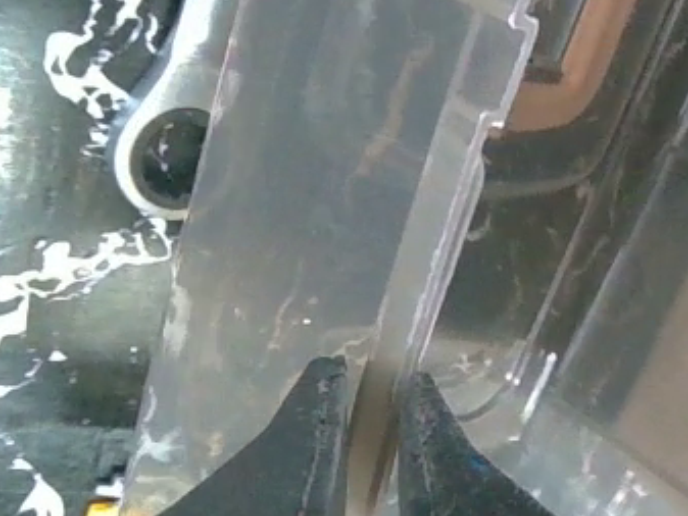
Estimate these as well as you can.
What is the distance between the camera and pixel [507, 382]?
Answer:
13.9 in
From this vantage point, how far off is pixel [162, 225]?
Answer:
10.0 in
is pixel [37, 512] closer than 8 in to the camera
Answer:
nope
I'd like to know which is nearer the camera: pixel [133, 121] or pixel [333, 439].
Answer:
pixel [333, 439]
